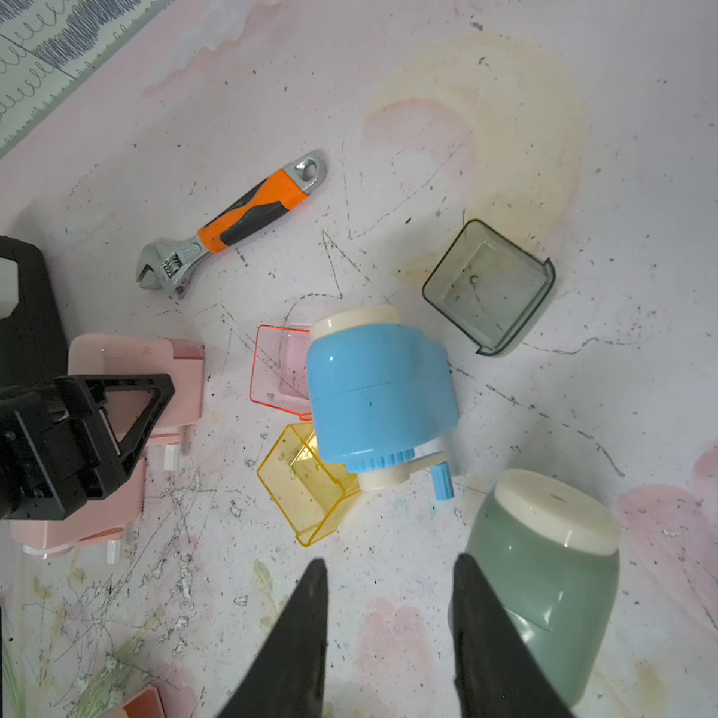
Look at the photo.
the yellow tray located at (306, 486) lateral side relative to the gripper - left
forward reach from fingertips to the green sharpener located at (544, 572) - 3 cm
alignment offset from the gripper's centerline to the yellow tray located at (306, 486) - 6 cm left / 12 cm down
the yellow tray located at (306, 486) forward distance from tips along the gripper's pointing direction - 16 cm
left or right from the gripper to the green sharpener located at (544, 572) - right
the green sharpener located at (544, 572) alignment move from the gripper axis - 6 cm right / 4 cm down
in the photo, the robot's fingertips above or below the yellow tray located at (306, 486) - below
